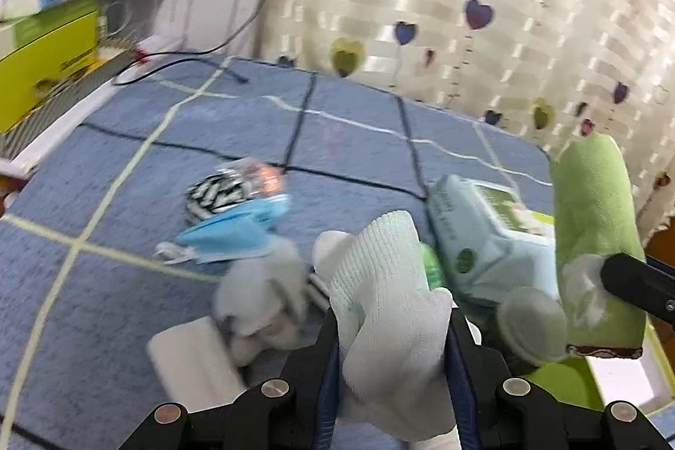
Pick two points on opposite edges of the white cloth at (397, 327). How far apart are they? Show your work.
Real span ≈ 3.3 cm
Endpoints: (338, 338), (449, 318)
Span in the image = √((449 - 338)² + (338 - 318)²) = 113 px
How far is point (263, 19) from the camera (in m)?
0.545
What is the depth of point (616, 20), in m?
0.577
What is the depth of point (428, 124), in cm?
60.5
